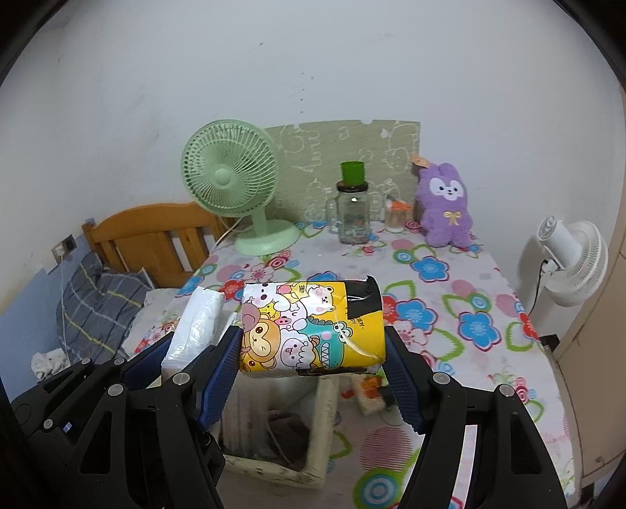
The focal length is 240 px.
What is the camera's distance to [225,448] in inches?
7.01

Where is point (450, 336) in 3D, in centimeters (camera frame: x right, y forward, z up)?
(21.2, 31.3, -10.3)

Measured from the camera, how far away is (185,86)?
1.631 ft

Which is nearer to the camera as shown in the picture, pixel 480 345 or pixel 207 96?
pixel 480 345

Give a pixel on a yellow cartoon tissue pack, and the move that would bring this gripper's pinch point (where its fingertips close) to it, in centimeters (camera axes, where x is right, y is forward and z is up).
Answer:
(308, 329), offset (-0.2, -1.8, 0.8)

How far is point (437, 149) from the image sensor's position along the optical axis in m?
0.522

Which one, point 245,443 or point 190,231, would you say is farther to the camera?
point 190,231

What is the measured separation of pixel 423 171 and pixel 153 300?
86.5 cm

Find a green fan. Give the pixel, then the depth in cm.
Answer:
[234,183], 43.4 cm

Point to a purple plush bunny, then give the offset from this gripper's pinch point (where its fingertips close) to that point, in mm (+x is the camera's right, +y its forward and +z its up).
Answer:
[444, 211], offset (309, 361, 169)

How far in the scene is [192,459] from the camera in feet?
0.133

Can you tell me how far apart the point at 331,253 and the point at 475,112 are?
561 millimetres

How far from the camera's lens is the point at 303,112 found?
53.4cm

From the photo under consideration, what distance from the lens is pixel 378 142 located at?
550mm

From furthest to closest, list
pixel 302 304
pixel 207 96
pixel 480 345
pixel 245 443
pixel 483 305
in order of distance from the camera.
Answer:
pixel 207 96
pixel 483 305
pixel 480 345
pixel 245 443
pixel 302 304

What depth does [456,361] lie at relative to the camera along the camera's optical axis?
0.275 metres

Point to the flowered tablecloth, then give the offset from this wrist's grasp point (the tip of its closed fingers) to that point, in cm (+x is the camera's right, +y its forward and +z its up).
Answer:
[449,297], offset (24.7, 25.0, -1.5)

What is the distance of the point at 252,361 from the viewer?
0.106 m

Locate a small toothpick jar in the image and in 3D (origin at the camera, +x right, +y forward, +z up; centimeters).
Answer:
(397, 215), at (21.6, 56.7, 13.1)

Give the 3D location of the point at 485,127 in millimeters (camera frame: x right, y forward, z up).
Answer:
(478, 444, 386)

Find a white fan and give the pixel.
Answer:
[567, 262]

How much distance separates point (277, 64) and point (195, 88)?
10.15 inches

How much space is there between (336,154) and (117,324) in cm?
95.0
